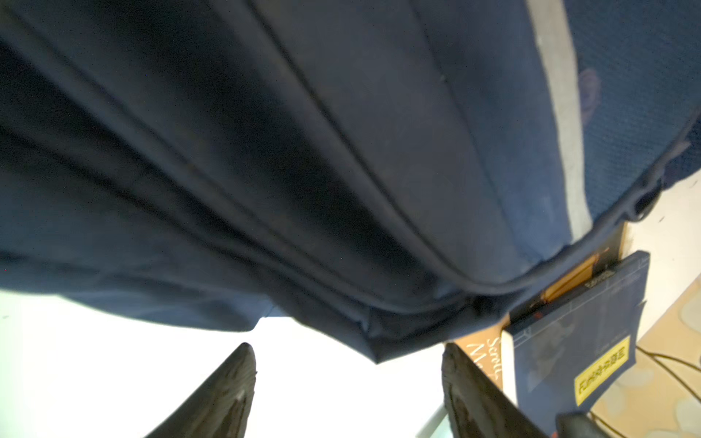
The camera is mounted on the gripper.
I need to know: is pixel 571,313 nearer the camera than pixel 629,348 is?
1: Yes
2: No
1

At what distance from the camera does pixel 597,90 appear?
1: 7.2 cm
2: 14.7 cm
1

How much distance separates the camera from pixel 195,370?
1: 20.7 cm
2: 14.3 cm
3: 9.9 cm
2

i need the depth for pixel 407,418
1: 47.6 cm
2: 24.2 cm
2

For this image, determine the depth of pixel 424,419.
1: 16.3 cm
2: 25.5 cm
2

